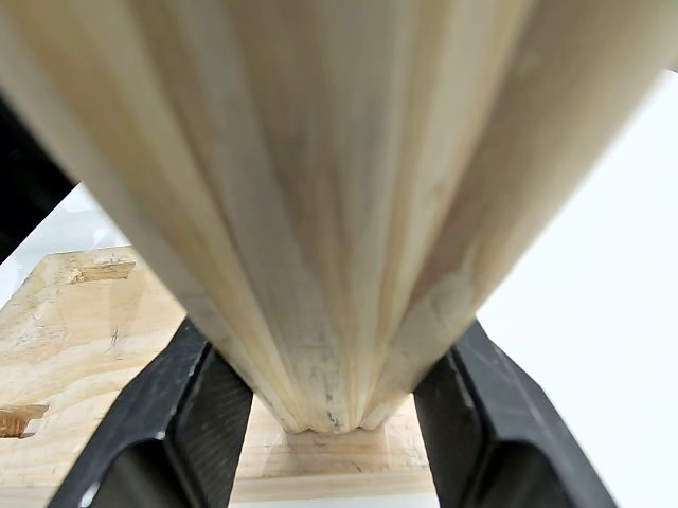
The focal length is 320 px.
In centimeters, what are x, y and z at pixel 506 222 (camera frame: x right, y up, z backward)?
(6.2, 1.9, -11.6)

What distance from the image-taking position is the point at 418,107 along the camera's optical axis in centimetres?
9.2

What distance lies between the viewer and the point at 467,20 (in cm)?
8.5

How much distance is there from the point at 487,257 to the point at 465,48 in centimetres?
7.1

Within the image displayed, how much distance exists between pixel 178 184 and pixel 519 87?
0.355ft

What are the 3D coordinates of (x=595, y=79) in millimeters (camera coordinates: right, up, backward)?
(76, 57, -93)

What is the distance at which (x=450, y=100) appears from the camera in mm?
92

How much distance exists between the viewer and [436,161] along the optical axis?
10.0 cm

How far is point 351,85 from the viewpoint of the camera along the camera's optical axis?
8.9 cm

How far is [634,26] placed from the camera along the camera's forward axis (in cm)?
8.7

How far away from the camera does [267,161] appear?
0.098 meters

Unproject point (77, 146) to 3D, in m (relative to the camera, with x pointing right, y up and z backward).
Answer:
(-0.083, 0.042, -0.104)

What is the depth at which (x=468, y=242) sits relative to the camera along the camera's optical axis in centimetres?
12.0

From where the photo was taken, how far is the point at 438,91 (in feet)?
0.299

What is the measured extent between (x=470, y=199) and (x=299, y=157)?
58mm

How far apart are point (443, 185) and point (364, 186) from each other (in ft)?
0.086
